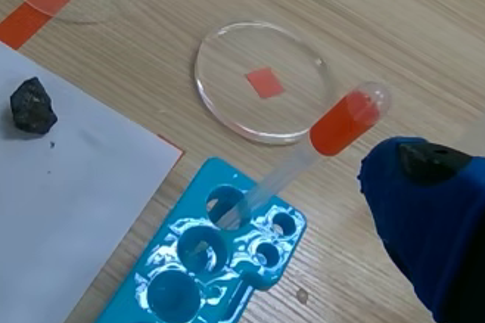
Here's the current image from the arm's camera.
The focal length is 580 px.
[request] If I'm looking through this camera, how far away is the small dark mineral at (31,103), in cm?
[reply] 30.2 cm
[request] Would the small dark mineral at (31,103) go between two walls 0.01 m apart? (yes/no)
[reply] no
